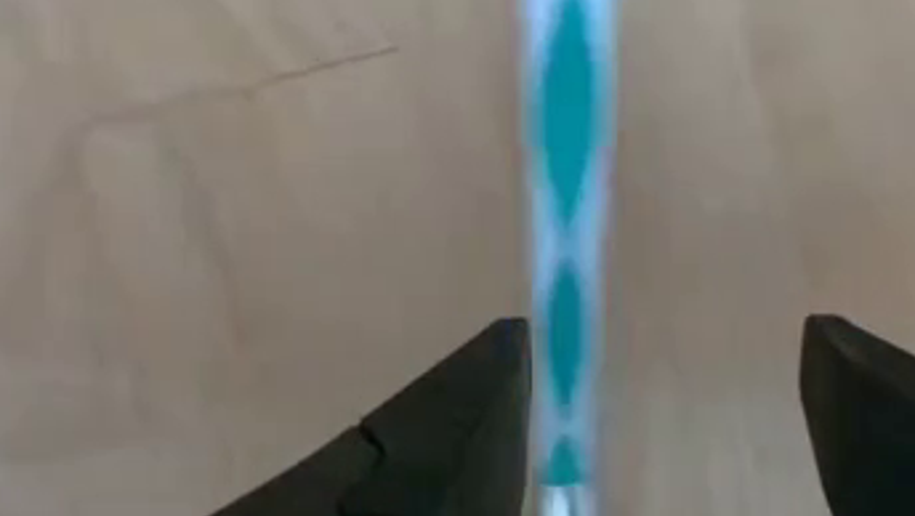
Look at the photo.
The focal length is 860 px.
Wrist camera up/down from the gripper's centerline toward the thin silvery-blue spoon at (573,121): Up
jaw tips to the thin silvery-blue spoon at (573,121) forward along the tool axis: 2.3 cm
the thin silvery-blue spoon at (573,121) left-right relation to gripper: Left
